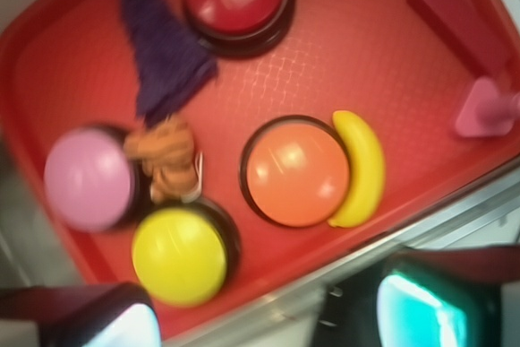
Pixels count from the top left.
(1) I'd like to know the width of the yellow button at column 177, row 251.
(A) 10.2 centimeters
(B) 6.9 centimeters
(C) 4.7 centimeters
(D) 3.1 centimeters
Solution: B
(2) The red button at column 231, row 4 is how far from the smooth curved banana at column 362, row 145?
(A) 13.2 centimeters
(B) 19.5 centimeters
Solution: A
